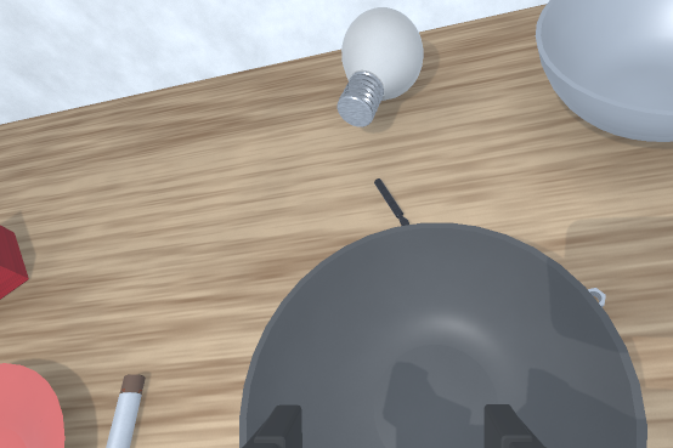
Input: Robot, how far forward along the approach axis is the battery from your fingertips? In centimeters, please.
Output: 8.5
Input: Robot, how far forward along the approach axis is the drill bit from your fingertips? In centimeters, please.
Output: 13.6
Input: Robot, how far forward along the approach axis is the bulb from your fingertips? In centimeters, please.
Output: 15.3
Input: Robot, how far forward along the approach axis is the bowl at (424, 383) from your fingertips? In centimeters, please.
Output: 7.2
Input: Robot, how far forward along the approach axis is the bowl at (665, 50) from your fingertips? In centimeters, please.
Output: 16.1
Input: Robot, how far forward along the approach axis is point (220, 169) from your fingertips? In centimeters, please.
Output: 19.4
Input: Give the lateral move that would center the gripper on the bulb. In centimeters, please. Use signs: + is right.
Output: -0.9
